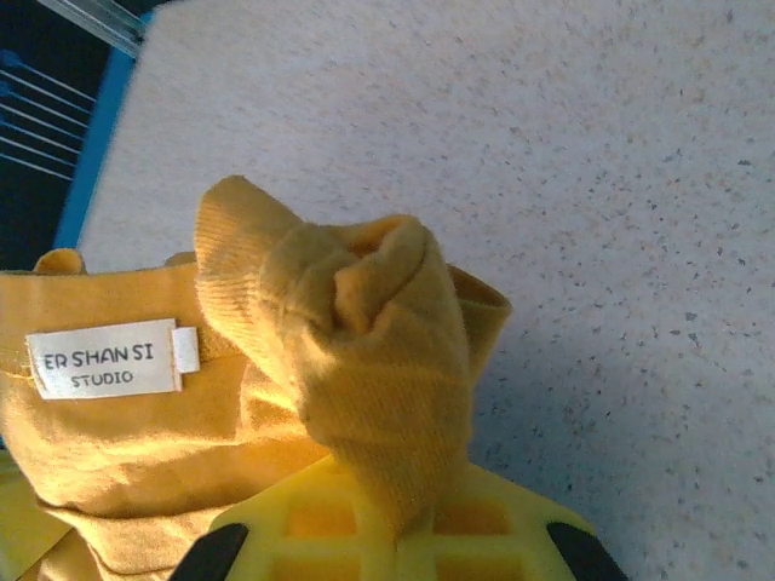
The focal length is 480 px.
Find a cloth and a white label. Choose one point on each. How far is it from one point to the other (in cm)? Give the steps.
Cloth: at (345, 344), depth ~ 6.6 cm
White label: at (116, 360), depth ~ 11.2 cm
Gap in the image plane ~ 5.9 cm
Depth gap = 11.2 - 6.6 = 4.6 cm
Straight-line distance = sqrt(gap in the image plane**2 + depth gap**2) = sqrt(5.9**2 + 4.6**2) = 7.5 cm
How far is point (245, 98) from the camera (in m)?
0.419
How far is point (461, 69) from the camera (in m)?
0.293
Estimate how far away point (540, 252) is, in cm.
24.3
